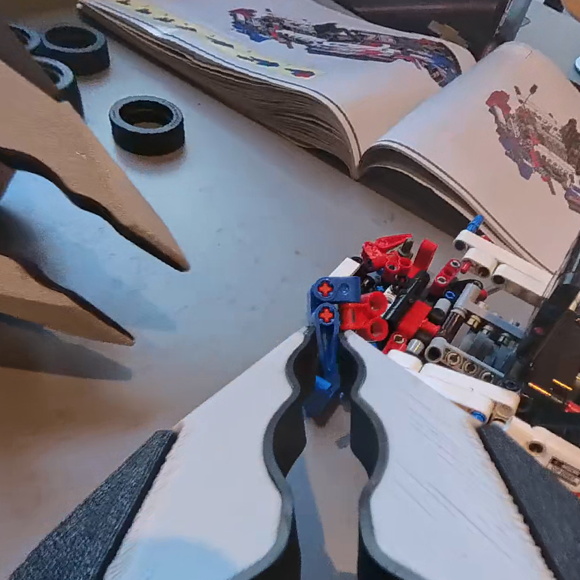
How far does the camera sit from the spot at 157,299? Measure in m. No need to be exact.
about 0.25 metres
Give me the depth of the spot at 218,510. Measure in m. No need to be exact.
about 0.07 metres
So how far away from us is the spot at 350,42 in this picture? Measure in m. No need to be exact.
about 0.43 metres
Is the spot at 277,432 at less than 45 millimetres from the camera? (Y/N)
N
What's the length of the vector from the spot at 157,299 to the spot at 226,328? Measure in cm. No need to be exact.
about 4 centimetres
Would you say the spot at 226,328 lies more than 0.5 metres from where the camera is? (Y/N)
N
